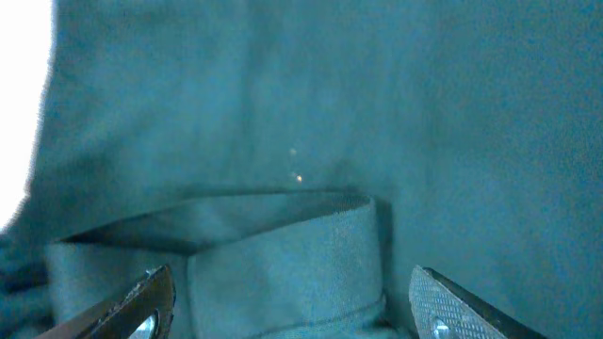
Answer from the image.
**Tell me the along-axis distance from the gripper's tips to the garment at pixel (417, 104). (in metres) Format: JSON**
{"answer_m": 0.119}

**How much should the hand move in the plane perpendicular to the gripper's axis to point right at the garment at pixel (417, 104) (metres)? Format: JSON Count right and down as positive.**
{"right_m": 0.074, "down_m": -0.029}

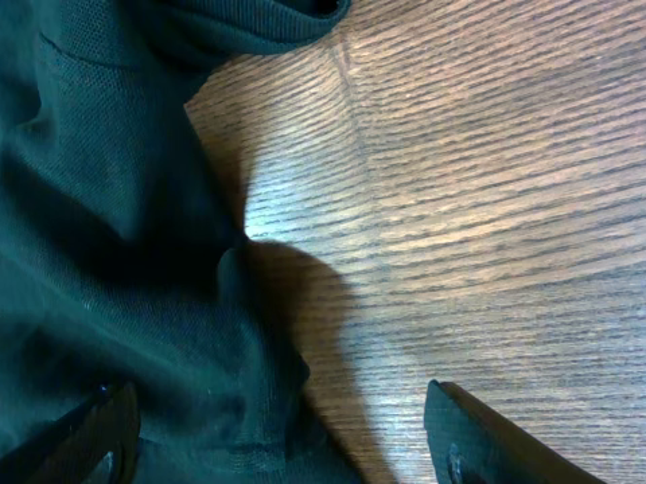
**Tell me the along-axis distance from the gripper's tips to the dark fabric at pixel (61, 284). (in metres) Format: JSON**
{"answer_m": 0.046}

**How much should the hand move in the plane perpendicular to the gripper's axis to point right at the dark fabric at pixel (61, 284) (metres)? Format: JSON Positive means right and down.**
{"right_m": -0.072, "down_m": -0.002}

